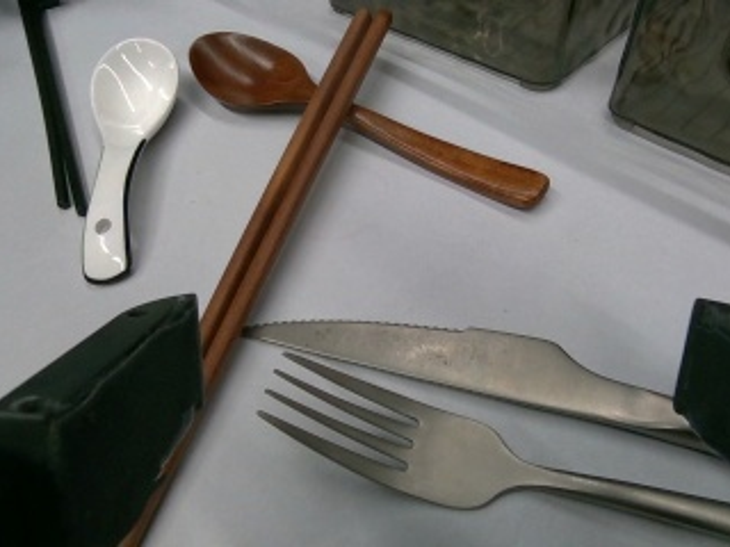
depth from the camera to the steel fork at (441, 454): 13 centimeters.
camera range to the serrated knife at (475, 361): 14 centimeters.
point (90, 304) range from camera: 18 centimeters.
